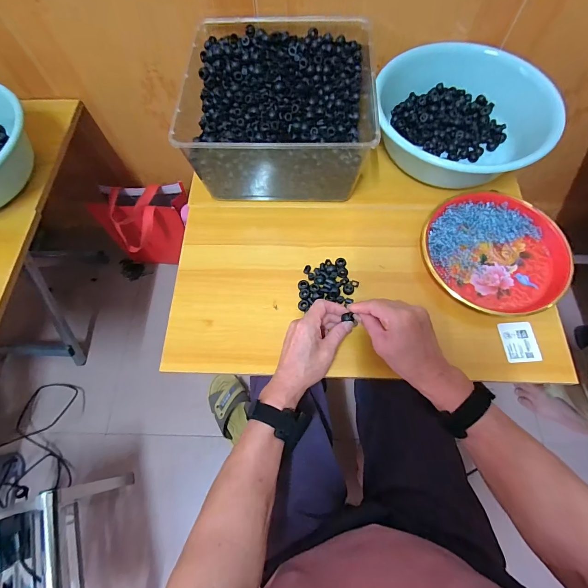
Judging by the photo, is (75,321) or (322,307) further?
(75,321)

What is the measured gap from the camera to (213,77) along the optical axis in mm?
559

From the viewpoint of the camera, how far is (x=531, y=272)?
522mm

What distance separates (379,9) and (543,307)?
59.6 centimetres

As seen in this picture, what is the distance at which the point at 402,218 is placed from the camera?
0.61 metres

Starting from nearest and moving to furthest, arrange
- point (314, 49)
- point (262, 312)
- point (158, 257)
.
point (262, 312) < point (314, 49) < point (158, 257)

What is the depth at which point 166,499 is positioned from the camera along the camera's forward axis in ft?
2.78

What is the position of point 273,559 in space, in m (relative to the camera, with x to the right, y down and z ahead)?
(-0.027, 0.345, 0.418)

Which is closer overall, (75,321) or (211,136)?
(211,136)

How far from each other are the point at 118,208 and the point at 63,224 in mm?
258

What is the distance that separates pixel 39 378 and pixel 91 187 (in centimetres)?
59.5

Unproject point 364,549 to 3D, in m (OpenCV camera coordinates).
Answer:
(0.082, 0.297, 0.376)

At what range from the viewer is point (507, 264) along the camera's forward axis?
526 mm

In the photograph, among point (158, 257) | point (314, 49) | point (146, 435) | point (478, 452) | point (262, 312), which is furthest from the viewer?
point (158, 257)

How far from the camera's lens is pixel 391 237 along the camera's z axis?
621 mm

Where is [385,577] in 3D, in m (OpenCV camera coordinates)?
(0.090, 0.280, 0.319)

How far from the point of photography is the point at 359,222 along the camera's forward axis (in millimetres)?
616

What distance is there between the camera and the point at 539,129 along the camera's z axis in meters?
0.53

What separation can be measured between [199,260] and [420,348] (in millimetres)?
360

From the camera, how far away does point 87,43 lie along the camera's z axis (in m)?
0.64

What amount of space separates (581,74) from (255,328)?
2.661ft

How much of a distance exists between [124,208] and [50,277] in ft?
1.23

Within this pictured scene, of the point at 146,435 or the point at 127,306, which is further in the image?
the point at 127,306
